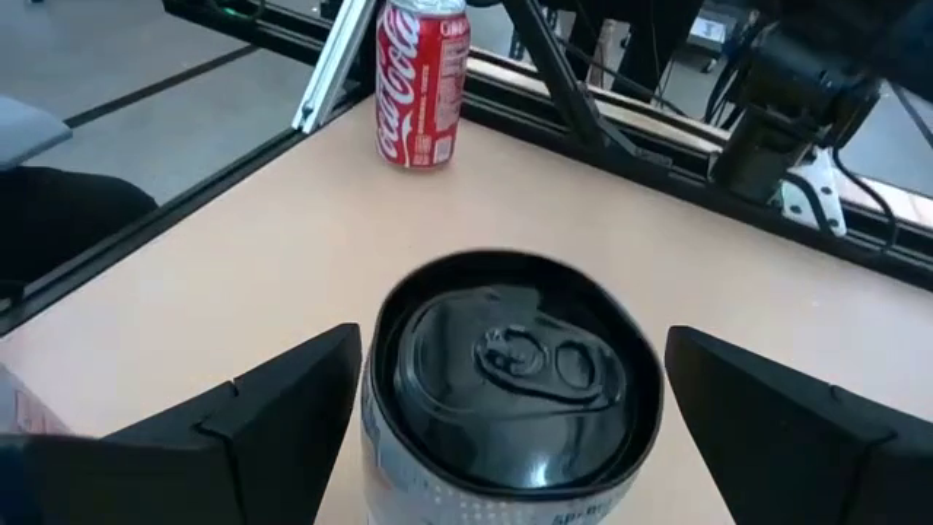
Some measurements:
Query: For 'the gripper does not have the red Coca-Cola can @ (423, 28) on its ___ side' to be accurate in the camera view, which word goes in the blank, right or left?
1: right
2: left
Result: 1
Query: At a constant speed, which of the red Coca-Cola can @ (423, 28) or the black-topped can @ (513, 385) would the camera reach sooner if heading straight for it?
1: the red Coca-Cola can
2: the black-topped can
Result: 2
